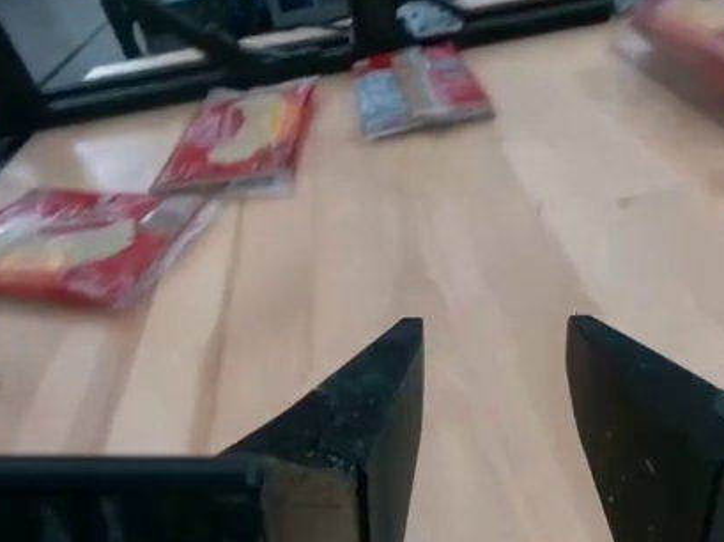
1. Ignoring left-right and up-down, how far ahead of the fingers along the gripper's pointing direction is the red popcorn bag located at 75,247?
23.0 cm
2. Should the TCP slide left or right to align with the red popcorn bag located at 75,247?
left
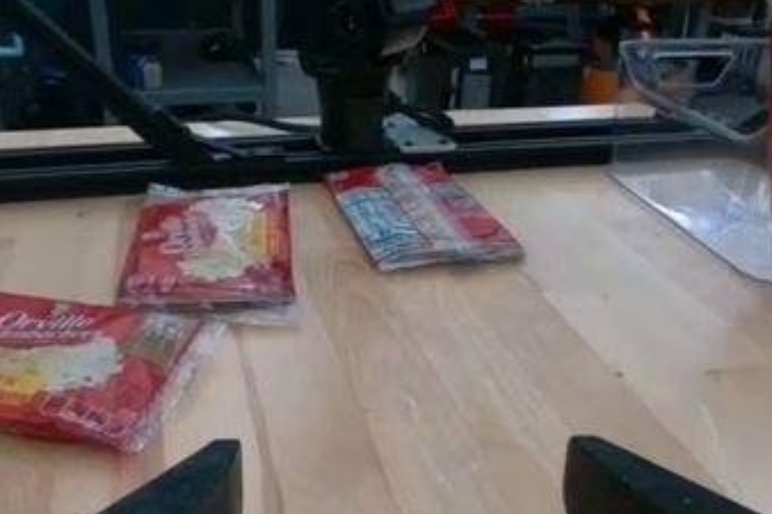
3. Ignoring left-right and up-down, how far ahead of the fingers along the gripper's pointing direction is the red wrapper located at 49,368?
22.8 cm
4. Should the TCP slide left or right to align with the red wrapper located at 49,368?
left
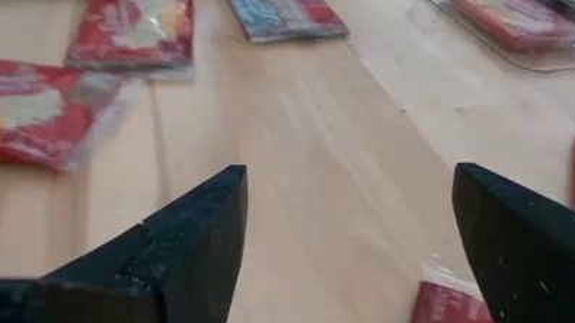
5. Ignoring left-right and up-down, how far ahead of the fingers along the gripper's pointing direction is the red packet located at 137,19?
34.2 cm
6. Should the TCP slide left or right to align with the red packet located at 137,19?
left
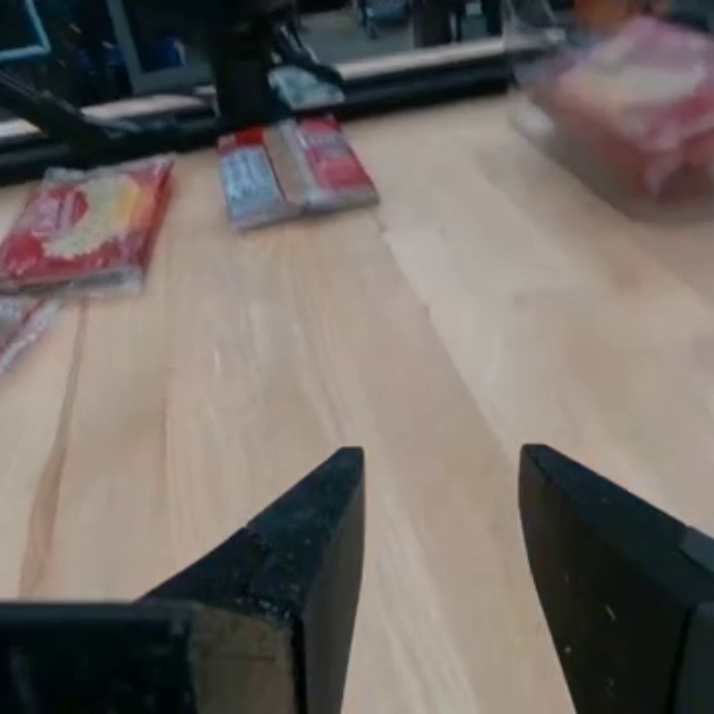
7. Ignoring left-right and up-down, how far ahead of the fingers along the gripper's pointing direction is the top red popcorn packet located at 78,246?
31.4 cm
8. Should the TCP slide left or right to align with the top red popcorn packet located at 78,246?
left
